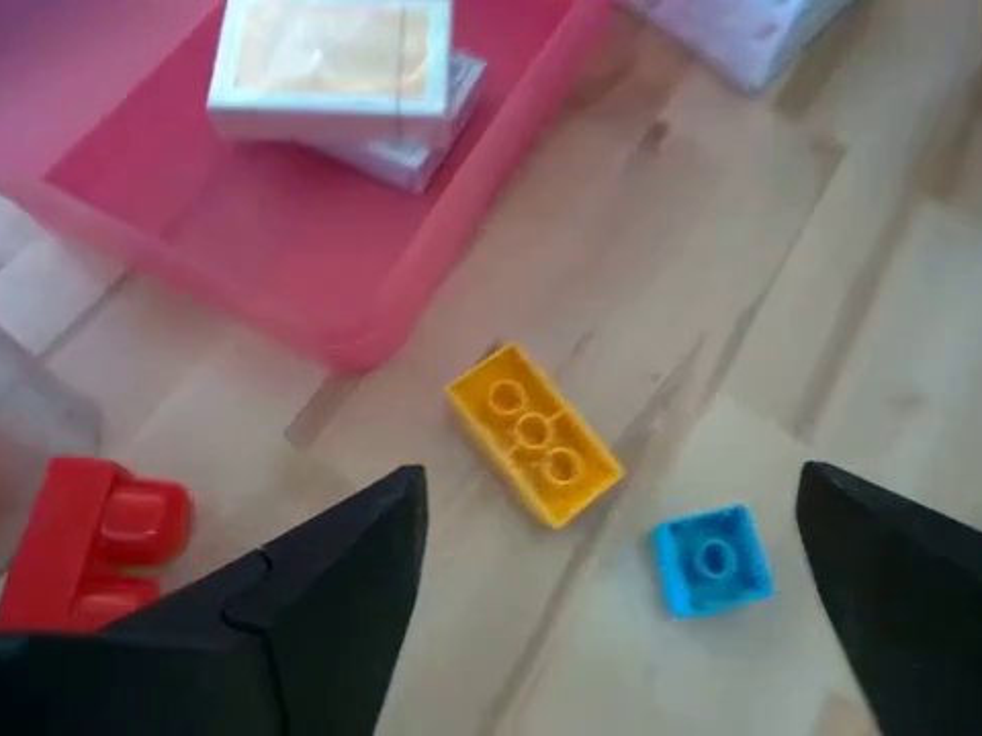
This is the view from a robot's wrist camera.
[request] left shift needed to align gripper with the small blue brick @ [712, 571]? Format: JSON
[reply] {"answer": false}
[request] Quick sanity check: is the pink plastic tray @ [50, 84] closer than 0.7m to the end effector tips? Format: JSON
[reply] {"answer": true}
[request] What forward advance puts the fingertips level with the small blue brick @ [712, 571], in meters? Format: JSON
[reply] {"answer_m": 0.099}
